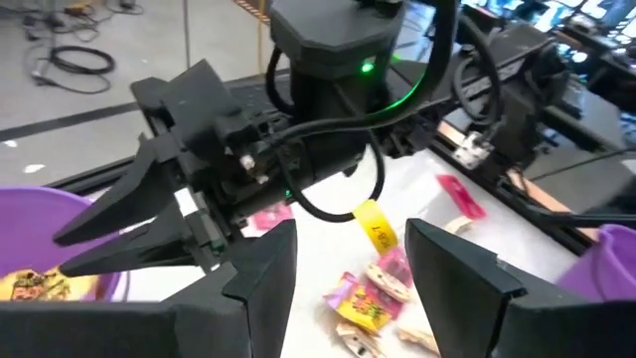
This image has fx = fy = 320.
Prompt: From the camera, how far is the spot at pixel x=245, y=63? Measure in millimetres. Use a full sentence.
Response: The distance between the lens and the spot at pixel x=245, y=63 is 2631 mm.

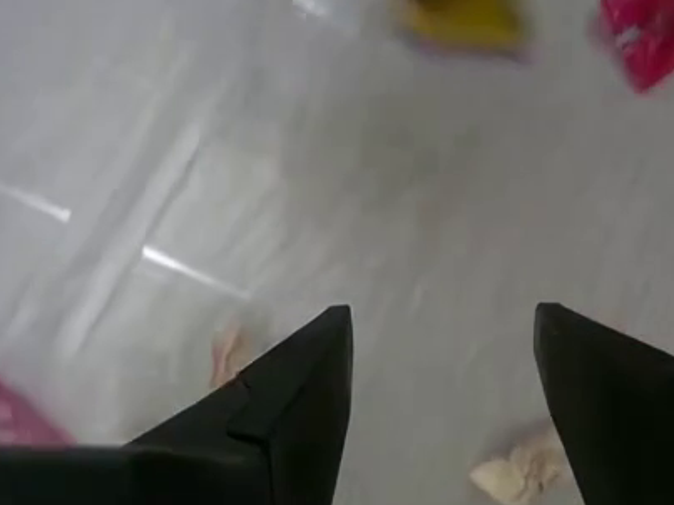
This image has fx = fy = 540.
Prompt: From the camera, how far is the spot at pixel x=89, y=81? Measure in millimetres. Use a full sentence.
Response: The distance between the lens and the spot at pixel x=89, y=81 is 227 mm.

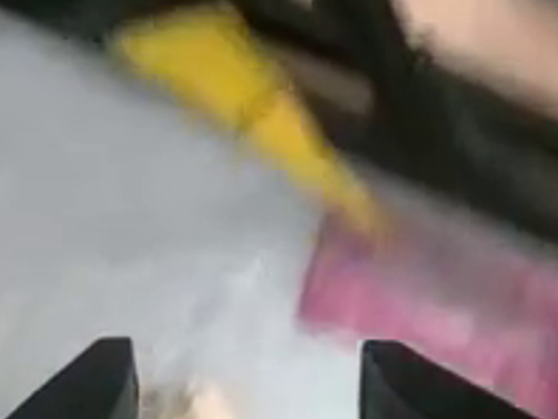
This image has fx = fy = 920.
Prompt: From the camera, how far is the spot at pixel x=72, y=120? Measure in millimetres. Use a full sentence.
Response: The distance between the lens and the spot at pixel x=72, y=120 is 367 mm.

